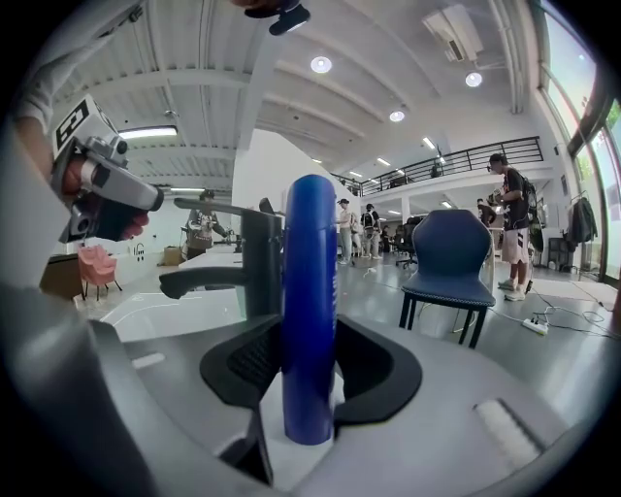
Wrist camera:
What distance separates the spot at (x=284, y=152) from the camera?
3483 millimeters
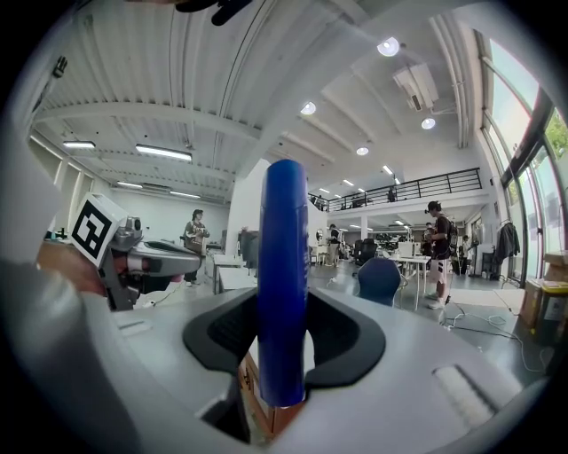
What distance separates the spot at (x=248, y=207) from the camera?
3404 millimeters
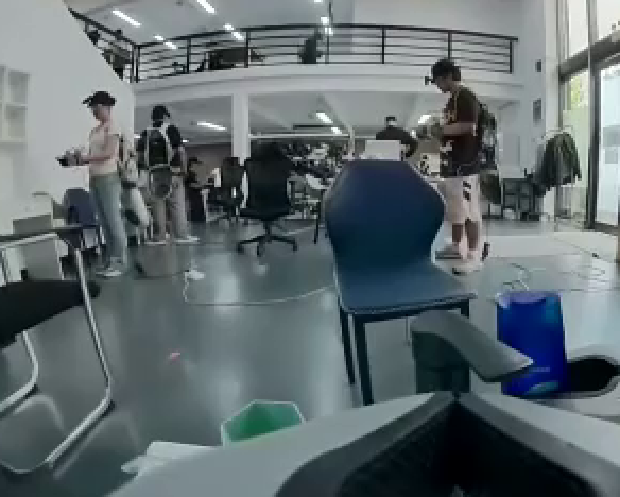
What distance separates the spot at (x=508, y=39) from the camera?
4437 millimeters
